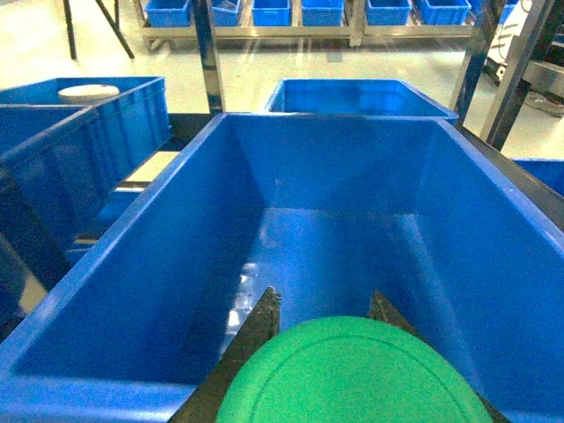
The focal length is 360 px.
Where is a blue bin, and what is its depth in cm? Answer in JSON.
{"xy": [376, 97], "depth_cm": 94.1}
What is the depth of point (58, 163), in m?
0.507
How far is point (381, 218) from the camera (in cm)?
60.6
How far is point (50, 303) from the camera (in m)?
0.210
